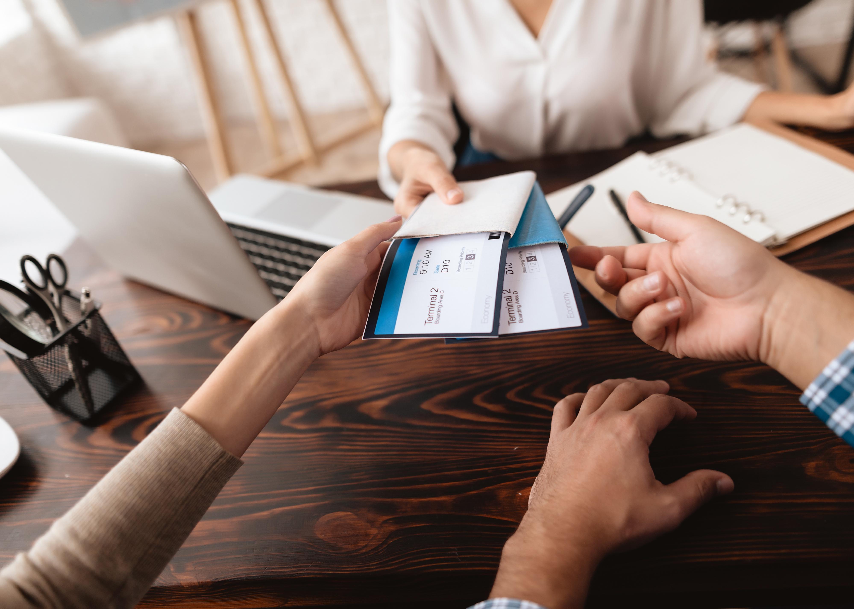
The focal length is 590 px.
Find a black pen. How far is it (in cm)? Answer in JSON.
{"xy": [626, 216], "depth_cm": 55.3}
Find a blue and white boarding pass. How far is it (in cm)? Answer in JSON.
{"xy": [439, 287], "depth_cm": 42.0}
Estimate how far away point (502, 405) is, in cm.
46.6
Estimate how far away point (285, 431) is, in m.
0.48
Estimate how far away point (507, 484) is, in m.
0.42
